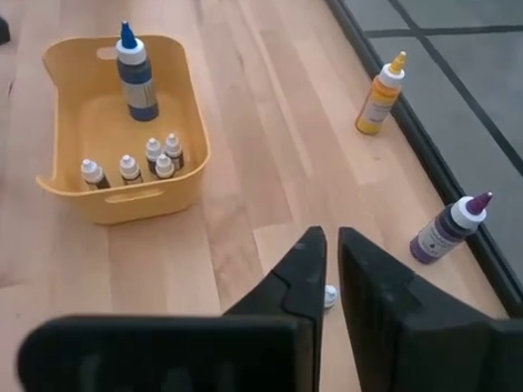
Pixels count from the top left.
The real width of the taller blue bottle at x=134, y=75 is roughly 0.033 m.
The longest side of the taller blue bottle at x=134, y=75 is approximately 0.111 m.
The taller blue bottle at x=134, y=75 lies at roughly 0.381 m from the camera.
